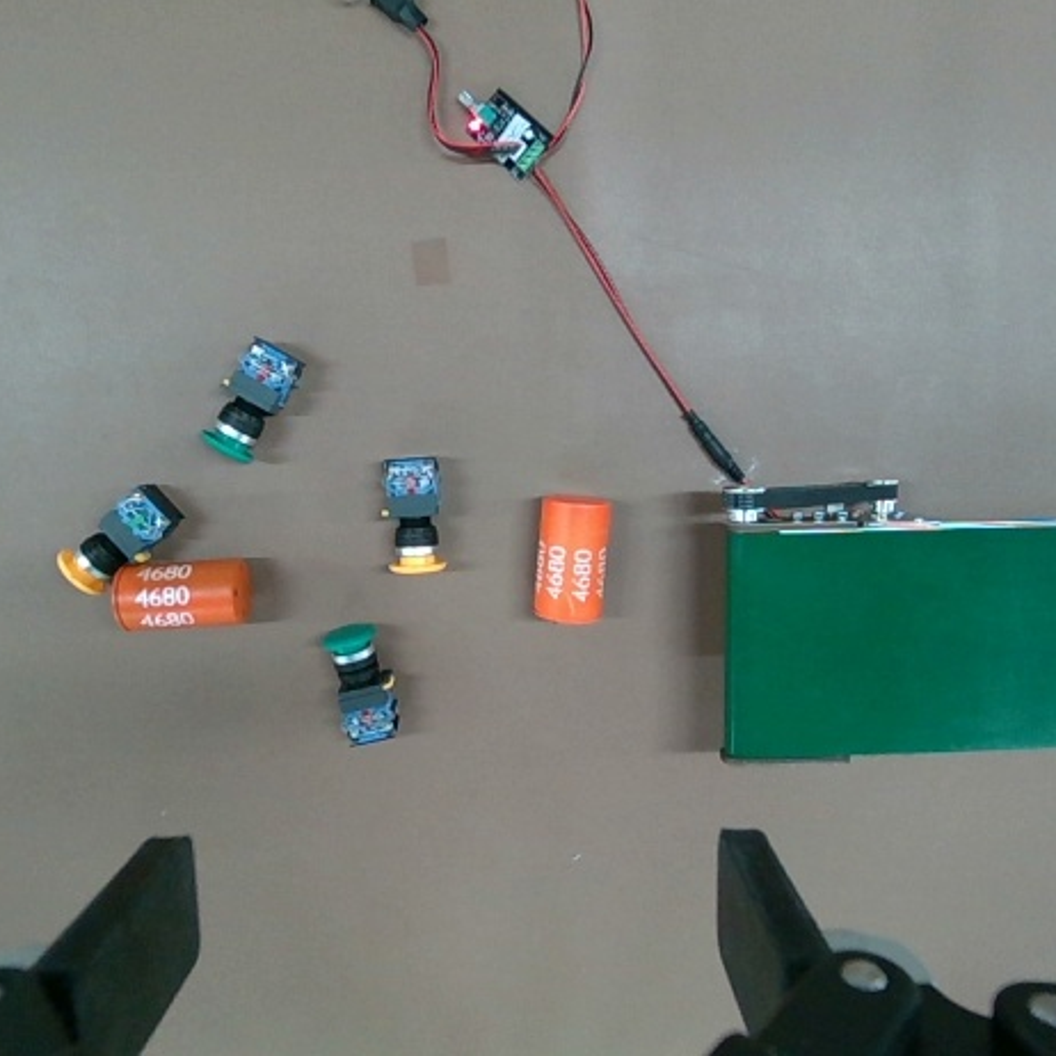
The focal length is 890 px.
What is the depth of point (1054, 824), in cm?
65.8
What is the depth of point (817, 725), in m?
0.57
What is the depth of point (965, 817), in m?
0.66
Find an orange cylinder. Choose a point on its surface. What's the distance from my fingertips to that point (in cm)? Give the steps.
Where the fingertips would meet: at (463, 852), depth ≈ 16.4 cm
Orange cylinder: at (574, 529), depth ≈ 57.6 cm
Forward = object depth - fingertip depth = 57.6 - 16.4 = 41.2 cm
Right of the fingertips ≈ 4.6 cm
Down from the fingertips ≈ -5.5 cm
Total distance = sqrt(forward^2 + right^2 + down^2) = sqrt(41.2^2 + 4.6^2 + (-5.5)^2) = 41.8 cm
